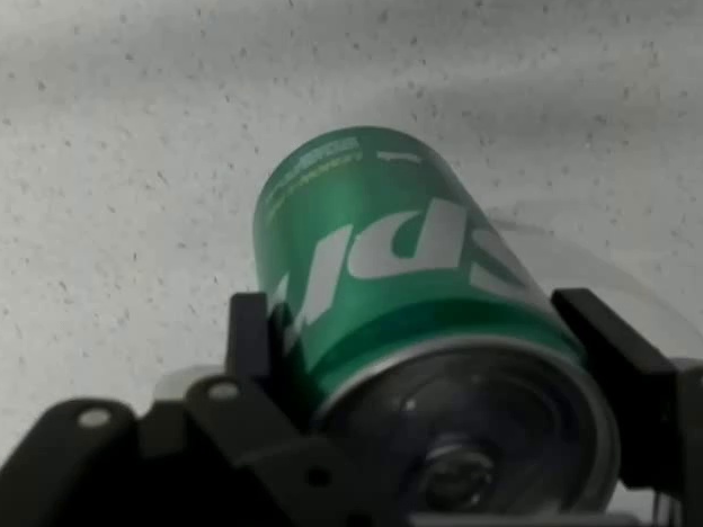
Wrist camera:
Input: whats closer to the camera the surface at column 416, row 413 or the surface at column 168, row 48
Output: surface at column 416, row 413
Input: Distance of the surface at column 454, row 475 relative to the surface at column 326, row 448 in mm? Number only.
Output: 49
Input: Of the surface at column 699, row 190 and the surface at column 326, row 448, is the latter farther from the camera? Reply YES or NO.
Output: NO
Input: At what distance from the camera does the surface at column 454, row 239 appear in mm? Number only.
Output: 156
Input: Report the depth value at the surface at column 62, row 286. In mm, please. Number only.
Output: 358
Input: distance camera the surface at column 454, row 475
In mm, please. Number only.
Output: 143
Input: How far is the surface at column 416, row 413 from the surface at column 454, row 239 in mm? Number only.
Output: 36
